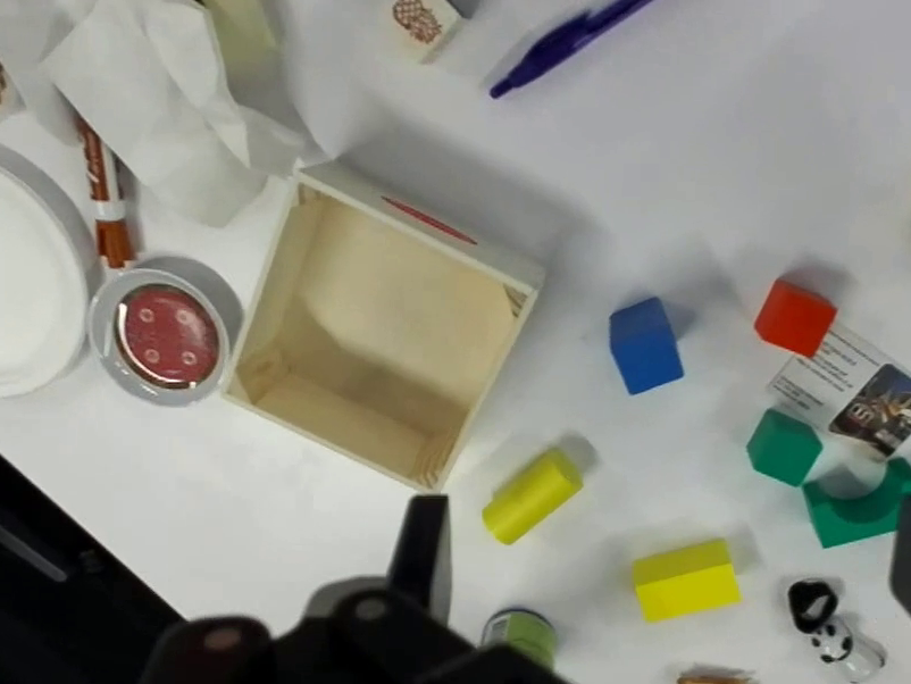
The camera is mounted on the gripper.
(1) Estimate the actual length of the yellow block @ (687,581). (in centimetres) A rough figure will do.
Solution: 6 cm
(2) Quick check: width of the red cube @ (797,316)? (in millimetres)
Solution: 35 mm
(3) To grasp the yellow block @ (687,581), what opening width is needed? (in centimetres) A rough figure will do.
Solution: 4 cm
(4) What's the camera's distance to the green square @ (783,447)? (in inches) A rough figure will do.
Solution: 18 in
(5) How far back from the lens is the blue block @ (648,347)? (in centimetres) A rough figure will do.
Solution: 42 cm
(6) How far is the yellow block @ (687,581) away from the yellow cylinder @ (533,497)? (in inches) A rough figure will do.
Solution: 4 in
